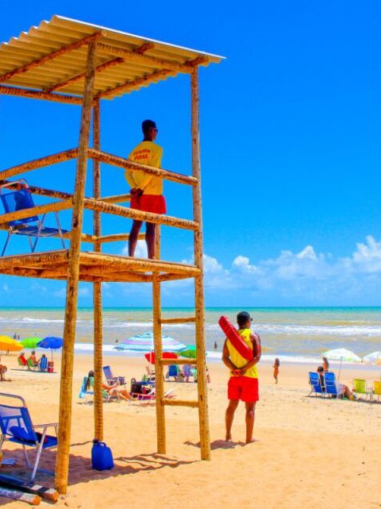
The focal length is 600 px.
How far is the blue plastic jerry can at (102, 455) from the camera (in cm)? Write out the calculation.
Endpoints: (102, 441), (102, 470)
Real size: about 34.3 cm
Apparent size = 470 - 441 = 29 px
Depth = focal length * real size / apparent size = 600 * 34.3 / 29 = 709.7 cm
